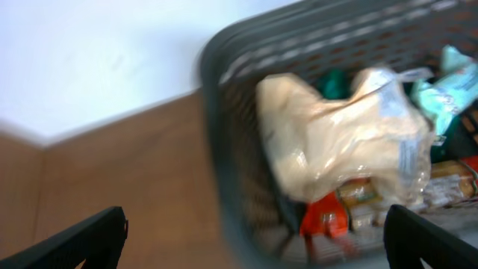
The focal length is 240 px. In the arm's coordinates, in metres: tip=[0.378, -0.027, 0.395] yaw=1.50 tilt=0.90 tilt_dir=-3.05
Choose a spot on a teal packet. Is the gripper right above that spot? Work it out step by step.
Teal packet: at (444, 98)
Where the gripper would land: (282, 239)
Offset right in the picture ≈ 0.246 m
Offset up in the picture ≈ 0.182 m
Picture right, in the arm's axes = (cos(yaw), sin(yaw)) = (cos(1.50), sin(1.50)) = (0.071, 0.997)
Picture up, in the arm's axes = (-sin(yaw), cos(yaw)) = (-0.997, 0.071)
Move = offset right * picture right + offset up * picture up = 0.246 * (0.071, 0.997) + 0.182 * (-0.997, 0.071) = (-0.164, 0.258) m
New position = tip + move = (0.378, -0.027) + (-0.164, 0.258) = (0.214, 0.231) m
Length of the move = sqrt((-0.164)^2 + 0.258^2) = 0.306 m
Lined up (within 0.02 m)? 0.306 >= 0.02, so no
